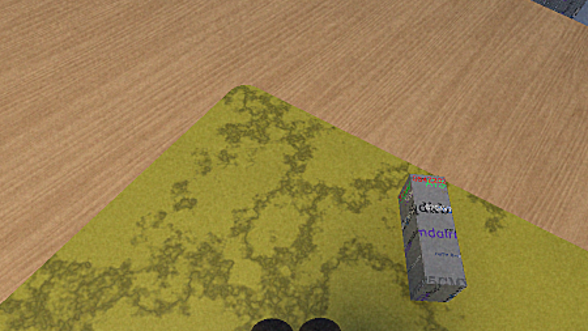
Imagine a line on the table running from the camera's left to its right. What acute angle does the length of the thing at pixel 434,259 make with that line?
Approx. 87 deg
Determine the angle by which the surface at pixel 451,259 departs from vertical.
Approx. 90 deg
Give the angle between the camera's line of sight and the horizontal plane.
Approx. 52 deg
